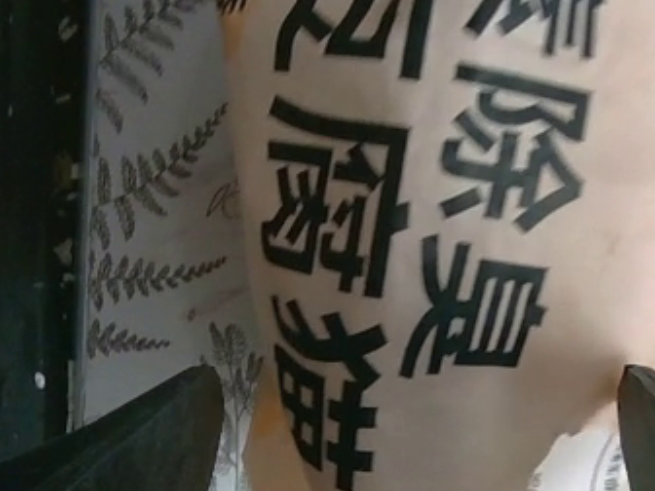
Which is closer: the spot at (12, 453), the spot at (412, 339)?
Weighing the spot at (12, 453) against the spot at (412, 339) for camera distance, the nearer is the spot at (412, 339).

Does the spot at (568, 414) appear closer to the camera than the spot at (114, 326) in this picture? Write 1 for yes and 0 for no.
1

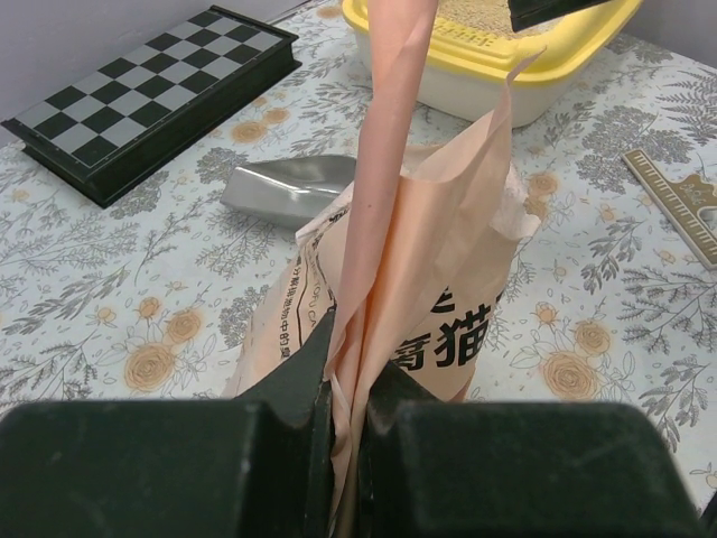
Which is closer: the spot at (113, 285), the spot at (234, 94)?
Weighing the spot at (113, 285) against the spot at (234, 94) for camera distance, the nearer is the spot at (113, 285).

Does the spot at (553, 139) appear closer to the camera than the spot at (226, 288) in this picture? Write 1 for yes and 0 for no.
0

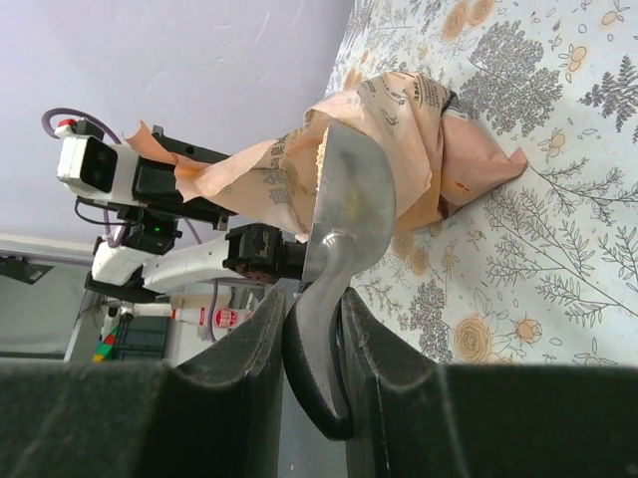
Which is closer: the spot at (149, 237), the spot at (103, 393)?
Weighing the spot at (149, 237) against the spot at (103, 393) for camera distance, the nearer is the spot at (103, 393).

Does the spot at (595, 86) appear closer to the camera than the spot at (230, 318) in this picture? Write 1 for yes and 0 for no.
1

